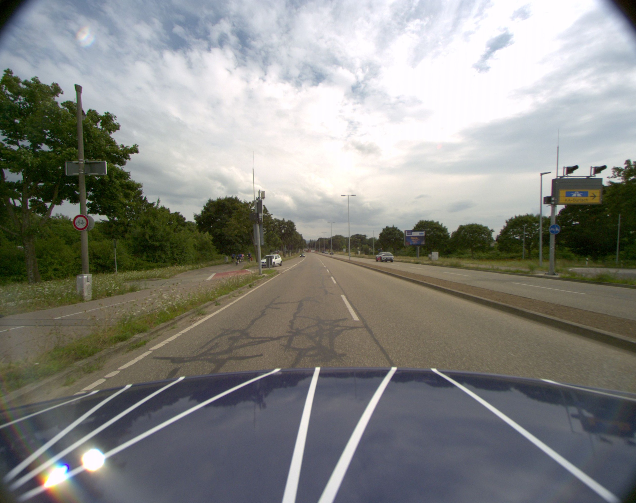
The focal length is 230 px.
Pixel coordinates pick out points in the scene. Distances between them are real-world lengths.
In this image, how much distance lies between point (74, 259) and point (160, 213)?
347 inches

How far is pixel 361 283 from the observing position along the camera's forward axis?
12306 mm

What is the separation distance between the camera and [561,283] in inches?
492

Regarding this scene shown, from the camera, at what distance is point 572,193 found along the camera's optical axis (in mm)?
13124

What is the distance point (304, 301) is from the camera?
770cm

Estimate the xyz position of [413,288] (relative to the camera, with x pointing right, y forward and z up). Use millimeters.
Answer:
(4267, 10075, -1672)

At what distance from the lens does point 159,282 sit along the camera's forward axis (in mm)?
16720

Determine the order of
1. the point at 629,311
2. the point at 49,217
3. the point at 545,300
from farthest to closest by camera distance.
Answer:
the point at 49,217 → the point at 545,300 → the point at 629,311

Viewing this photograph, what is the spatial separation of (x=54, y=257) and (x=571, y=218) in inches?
2574

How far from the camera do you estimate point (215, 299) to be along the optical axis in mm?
7001

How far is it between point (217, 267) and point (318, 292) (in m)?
22.6

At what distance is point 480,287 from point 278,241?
37793 mm

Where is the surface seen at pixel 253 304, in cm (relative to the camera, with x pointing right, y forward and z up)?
(-216, 750, -177)

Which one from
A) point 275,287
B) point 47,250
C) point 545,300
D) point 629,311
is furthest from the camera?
point 47,250

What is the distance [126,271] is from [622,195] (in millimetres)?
43110

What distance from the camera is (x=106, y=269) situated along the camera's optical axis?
1892cm

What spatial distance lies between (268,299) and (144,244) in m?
20.1

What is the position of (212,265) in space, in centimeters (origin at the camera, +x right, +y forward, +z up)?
(-1398, 2980, -190)

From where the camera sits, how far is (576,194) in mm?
13134

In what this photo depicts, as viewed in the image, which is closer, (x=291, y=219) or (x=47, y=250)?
(x=47, y=250)

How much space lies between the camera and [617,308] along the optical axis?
6.60 metres

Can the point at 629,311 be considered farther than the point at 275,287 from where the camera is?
No

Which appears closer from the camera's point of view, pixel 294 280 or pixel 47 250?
pixel 294 280
